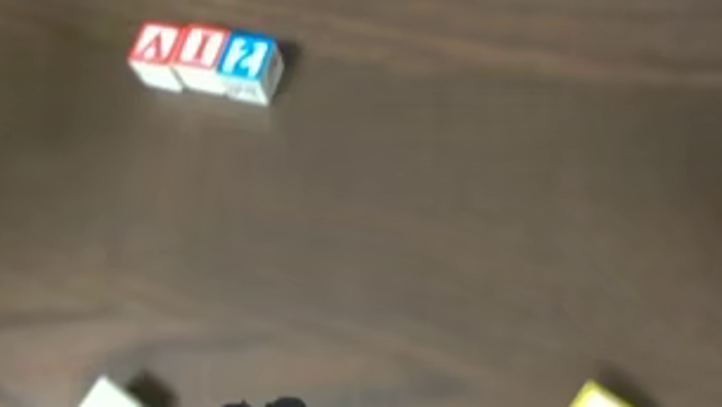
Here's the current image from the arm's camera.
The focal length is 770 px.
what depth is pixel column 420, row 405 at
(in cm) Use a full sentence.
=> Pixel column 420, row 405 lies at roughly 39.7 cm from the camera.
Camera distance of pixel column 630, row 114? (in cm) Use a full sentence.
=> From the lens, pixel column 630, row 114 is about 44.3 cm away.
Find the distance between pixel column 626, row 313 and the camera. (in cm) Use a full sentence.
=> Measured from the camera, pixel column 626, row 313 is 40.2 cm away.
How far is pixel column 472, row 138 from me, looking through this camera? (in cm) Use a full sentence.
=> Pixel column 472, row 138 appears at a camera distance of 44.9 cm.
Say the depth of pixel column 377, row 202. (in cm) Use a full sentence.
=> In camera coordinates, pixel column 377, row 202 has a depth of 44.1 cm.
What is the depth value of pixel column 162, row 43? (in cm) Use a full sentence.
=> Pixel column 162, row 43 appears at a camera distance of 46.6 cm.
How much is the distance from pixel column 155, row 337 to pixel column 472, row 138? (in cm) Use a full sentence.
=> The Euclidean distance from pixel column 155, row 337 to pixel column 472, row 138 measures 21.2 cm.
